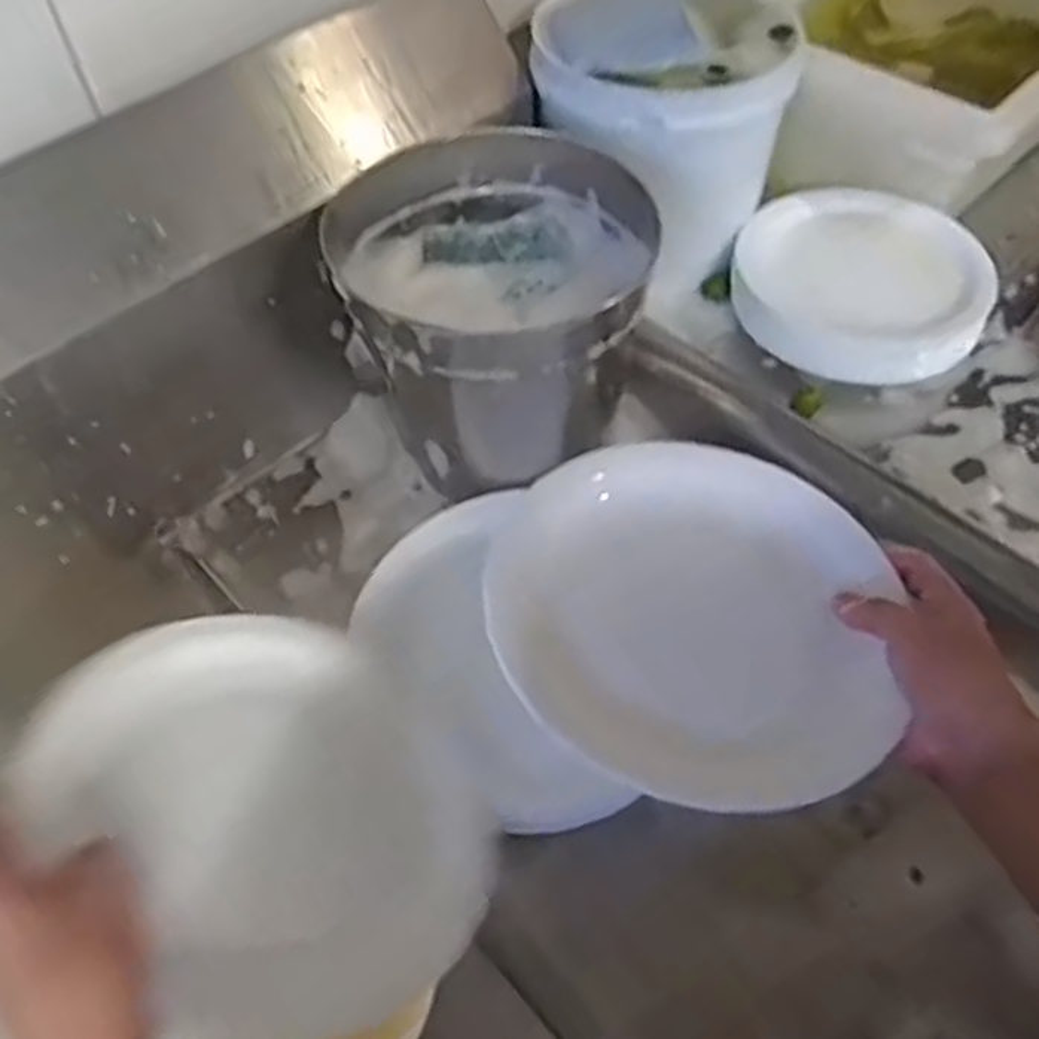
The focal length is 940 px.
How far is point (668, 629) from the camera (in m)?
0.492
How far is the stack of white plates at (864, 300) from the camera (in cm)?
71.9
